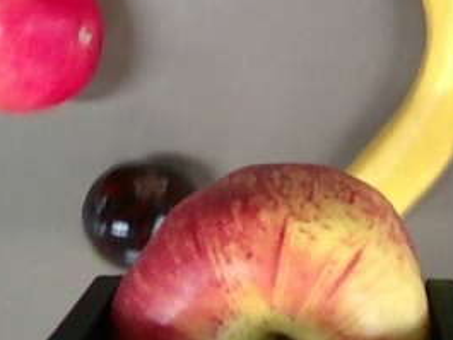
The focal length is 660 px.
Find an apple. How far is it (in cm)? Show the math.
Location: (270, 311)
Edges: (113, 321), (428, 321)
Apparent size = 428 - 113 = 315 px
Actual size ~ 6.4 cm
Depth = focal length * actual size / apparent size = 660 * 6.4 / 315 = 13.4 cm
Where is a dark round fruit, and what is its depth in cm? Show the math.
Location: (130, 200)
Edges: (94, 245), (161, 165)
Apparent size = sqrt((161 - 94)**2 + (245 - 165)**2) = 104 px
Actual size ~ 5.1 cm
Depth = focal length * actual size / apparent size = 660 * 5.1 / 104 = 32.4 cm
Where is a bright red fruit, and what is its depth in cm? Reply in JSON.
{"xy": [16, 29], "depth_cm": 30.3}
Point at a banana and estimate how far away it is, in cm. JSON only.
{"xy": [404, 161], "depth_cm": 33.1}
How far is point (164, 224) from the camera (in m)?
0.141
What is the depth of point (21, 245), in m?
0.395
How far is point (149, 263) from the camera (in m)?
0.135
